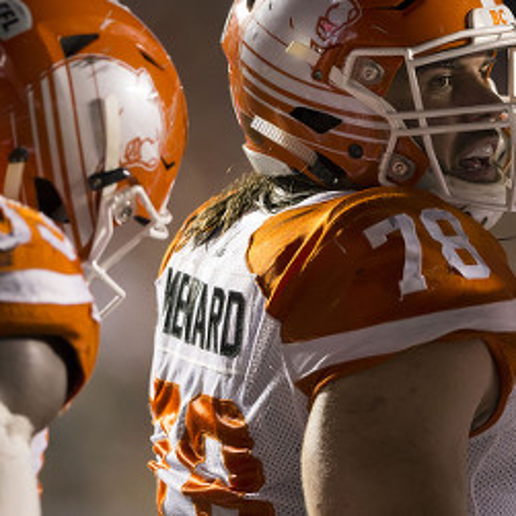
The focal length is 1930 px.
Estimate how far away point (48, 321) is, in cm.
158.2
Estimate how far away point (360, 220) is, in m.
2.003
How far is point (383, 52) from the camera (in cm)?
218.1
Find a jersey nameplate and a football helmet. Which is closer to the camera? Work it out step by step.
Jersey nameplate: at (202, 313), depth ≈ 215.4 cm
Football helmet: at (48, 107), depth ≈ 188.5 cm
Comparison: 188.5 < 215.4
Closer: football helmet
